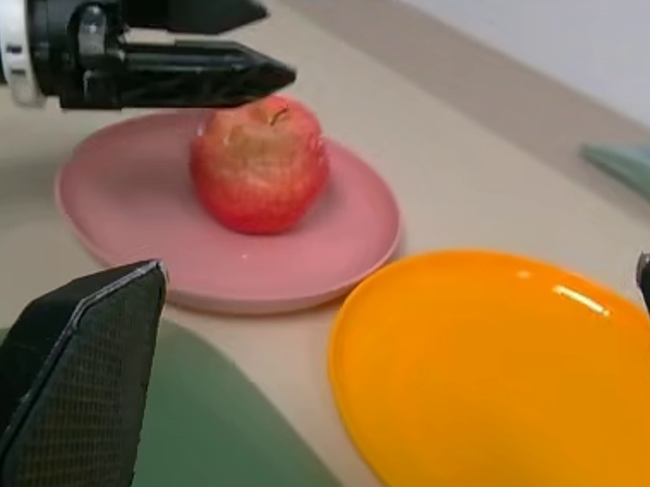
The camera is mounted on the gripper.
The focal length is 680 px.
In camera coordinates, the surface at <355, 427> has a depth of 28.9 cm.
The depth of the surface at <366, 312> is 35.1 cm.
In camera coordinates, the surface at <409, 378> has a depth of 32.5 cm.
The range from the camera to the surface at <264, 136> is 37.0 cm.
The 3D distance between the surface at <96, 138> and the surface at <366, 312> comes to 20.6 cm.
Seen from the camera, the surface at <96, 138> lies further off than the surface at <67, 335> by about 35.2 cm.
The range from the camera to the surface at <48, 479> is 6.4 cm.
